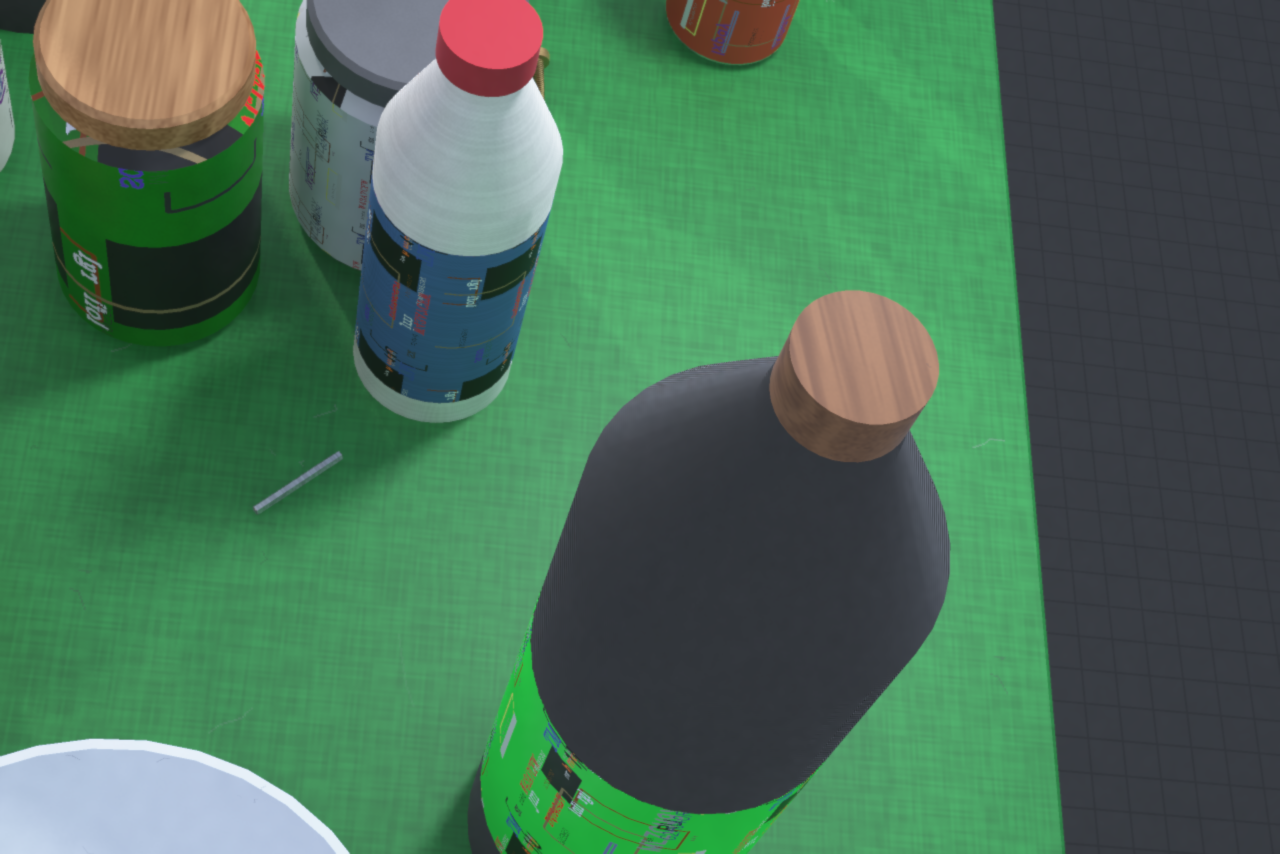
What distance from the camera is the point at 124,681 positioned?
63.0 centimetres

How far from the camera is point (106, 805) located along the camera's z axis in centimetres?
57.9

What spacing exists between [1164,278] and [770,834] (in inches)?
56.78

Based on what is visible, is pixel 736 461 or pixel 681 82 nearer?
pixel 736 461

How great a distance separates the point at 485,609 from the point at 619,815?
7.13 inches

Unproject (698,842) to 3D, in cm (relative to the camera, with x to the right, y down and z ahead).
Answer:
(1.6, 11.0, 50.6)

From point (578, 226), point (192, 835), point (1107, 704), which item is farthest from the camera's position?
point (1107, 704)

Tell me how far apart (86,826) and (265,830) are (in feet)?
0.182

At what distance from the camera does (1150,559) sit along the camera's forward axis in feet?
5.922

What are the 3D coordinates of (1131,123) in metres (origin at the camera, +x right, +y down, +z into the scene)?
(0.531, -0.328, 2.061)

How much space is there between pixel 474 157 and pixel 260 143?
0.097 m

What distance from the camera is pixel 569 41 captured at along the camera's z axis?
793 mm

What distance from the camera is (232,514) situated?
2.183 ft

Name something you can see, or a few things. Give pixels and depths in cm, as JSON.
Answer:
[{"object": "bottle", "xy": [724, 596], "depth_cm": 40.2}]

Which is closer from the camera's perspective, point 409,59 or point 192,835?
point 192,835

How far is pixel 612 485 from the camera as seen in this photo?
42.2 cm

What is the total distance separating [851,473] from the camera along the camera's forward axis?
1.245 ft

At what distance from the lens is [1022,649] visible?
0.698 meters
